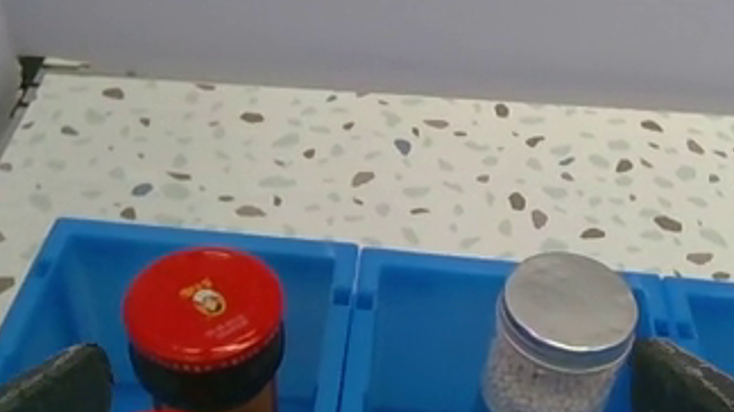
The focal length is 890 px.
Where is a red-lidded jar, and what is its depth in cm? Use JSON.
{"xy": [207, 309], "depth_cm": 36.8}
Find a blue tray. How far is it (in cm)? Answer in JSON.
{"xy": [71, 297], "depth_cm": 43.5}
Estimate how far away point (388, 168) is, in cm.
67.6
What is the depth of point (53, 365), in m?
0.129
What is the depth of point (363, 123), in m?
0.715
